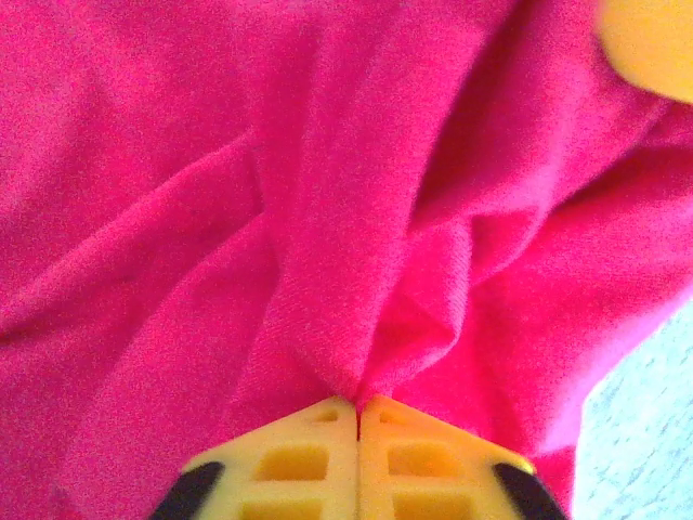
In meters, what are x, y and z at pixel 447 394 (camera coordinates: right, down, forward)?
(0.027, 0.037, 0.118)

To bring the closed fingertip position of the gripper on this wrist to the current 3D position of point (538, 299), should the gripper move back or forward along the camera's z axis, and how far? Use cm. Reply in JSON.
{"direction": "forward", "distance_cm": 2.0}

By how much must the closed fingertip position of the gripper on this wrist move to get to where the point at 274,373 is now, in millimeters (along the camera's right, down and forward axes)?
(-18, -10, 0)

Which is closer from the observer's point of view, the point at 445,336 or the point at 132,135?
the point at 445,336

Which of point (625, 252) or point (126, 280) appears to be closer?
point (625, 252)

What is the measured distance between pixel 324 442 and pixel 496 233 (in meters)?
0.057

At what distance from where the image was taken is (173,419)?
11.1 centimetres

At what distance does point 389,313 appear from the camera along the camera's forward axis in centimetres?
9.6

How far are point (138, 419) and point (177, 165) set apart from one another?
72 mm

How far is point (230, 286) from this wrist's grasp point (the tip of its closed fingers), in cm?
5.1

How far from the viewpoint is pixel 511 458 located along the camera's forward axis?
0.211 ft

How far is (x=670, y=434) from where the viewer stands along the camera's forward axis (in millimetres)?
164

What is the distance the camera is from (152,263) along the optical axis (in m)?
0.127

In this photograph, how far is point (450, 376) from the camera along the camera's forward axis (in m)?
0.118

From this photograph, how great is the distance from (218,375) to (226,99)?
0.079 m

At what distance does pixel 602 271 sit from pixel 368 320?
6.9 cm

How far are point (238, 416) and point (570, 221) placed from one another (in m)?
0.092

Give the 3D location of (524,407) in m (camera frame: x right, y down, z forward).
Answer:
(0.046, 0.039, 0.112)

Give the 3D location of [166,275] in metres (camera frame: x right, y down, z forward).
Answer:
(-0.056, 0.005, 0.128)

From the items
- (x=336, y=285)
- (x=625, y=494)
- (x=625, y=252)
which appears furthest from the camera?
(x=625, y=494)

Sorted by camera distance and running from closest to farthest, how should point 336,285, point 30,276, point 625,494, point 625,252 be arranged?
point 336,285 < point 625,252 < point 30,276 < point 625,494

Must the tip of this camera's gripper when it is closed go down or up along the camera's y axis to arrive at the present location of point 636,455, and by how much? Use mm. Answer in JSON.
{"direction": "down", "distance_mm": 40}

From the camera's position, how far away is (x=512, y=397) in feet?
0.373

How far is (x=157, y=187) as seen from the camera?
0.120 metres

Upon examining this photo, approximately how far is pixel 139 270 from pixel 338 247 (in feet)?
0.255

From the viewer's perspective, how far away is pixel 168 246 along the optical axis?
0.412 ft

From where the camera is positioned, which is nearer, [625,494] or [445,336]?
[445,336]
